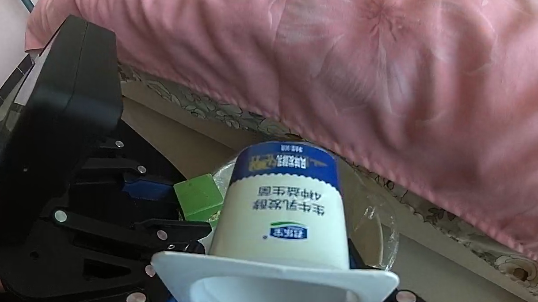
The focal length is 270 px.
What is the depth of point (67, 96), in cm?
5.4
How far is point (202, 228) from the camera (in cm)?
17.7
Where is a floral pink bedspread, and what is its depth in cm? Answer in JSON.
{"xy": [463, 73], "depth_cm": 12.5}
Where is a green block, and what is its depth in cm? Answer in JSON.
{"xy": [200, 198], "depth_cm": 18.0}
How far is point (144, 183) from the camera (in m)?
0.173
